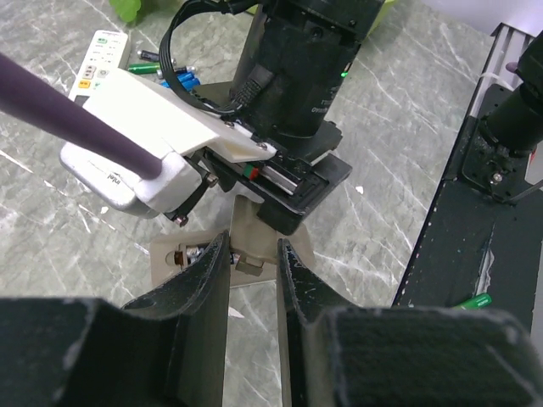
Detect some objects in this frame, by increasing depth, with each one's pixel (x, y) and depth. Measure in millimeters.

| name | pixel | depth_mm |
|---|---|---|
| white remote control | [107, 51] | 353 |
| green marker | [147, 68] | 367 |

